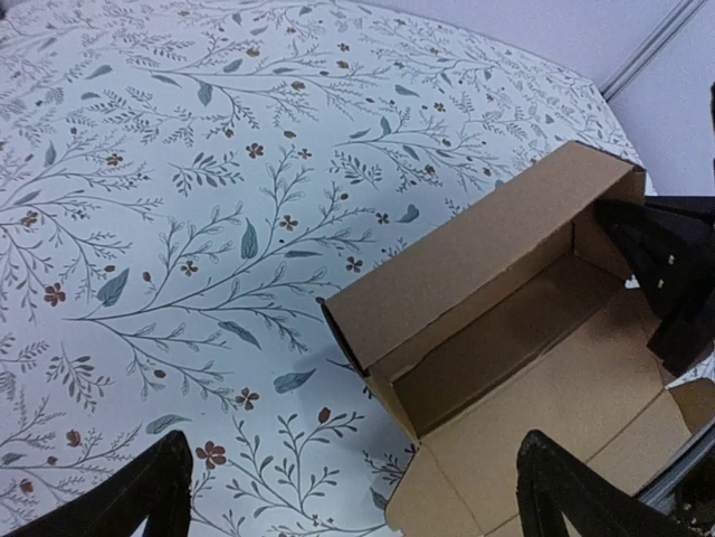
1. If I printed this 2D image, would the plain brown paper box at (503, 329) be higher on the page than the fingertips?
Yes
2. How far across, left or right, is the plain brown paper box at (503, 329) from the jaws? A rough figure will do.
Right 4 in
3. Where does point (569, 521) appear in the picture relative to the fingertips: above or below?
Below
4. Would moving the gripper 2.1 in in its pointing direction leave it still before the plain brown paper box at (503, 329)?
Yes
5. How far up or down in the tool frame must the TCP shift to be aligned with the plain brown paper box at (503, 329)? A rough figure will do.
Down 2 in
